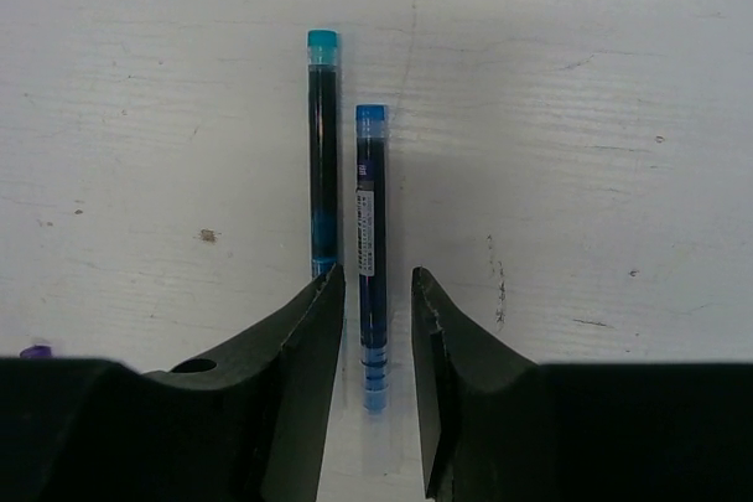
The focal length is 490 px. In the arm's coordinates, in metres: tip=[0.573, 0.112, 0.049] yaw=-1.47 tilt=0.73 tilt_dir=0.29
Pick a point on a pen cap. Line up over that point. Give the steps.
Pen cap: pixel (323, 42)
Going straight down, the gripper lands at: (389, 259)
Offset right in the picture: about -0.021 m
Offset up in the picture: about 0.073 m
Picture right, in the arm's axes = (cos(yaw), sin(yaw)) = (cos(-1.47), sin(-1.47)) = (0.101, -0.995)
Picture up, in the arm's axes = (-sin(yaw), cos(yaw)) = (0.995, 0.101)
Move = offset right * picture right + offset up * picture up = -0.021 * (0.101, -0.995) + 0.073 * (0.995, 0.101) = (0.071, 0.028) m
Goal = tip + move = (0.573, 0.112) + (0.071, 0.028) = (0.644, 0.140) m
Length of the move = sqrt(0.071^2 + 0.028^2) = 0.076 m
Already lined up (within 0.02 m)? 0.076 >= 0.02, so no
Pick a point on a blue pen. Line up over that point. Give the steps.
Blue pen: pixel (369, 117)
Going straight down, the gripper lands at: (389, 259)
Offset right in the picture: about -0.006 m
Offset up in the picture: about 0.050 m
Picture right, in the arm's axes = (cos(yaw), sin(yaw)) = (cos(-1.47), sin(-1.47)) = (0.101, -0.995)
Picture up, in the arm's axes = (-sin(yaw), cos(yaw)) = (0.995, 0.101)
Move = offset right * picture right + offset up * picture up = -0.006 * (0.101, -0.995) + 0.050 * (0.995, 0.101) = (0.049, 0.011) m
Goal = tip + move = (0.573, 0.112) + (0.049, 0.011) = (0.622, 0.123) m
Length of the move = sqrt(0.049^2 + 0.011^2) = 0.050 m
Already lined up (within 0.02 m)? 0.050 >= 0.02, so no
